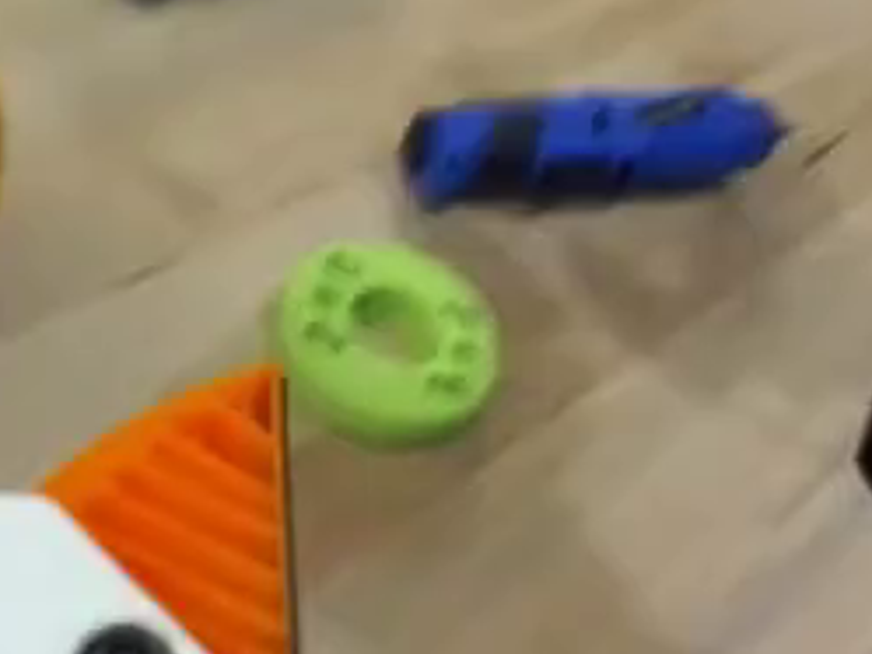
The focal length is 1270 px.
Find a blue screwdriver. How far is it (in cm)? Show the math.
Location: (583, 145)
Endpoints: (589, 91), (596, 199)
Span in the image = sqrt((596 - 589)**2 + (199 - 91)**2) = 108 px
True span ~ 4.9 cm
Depth = focal length * true span / span in the image = 1270 * 4.9 / 108 = 57.6 cm
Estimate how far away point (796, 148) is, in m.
0.687
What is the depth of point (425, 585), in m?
0.450
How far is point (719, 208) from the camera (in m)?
0.633
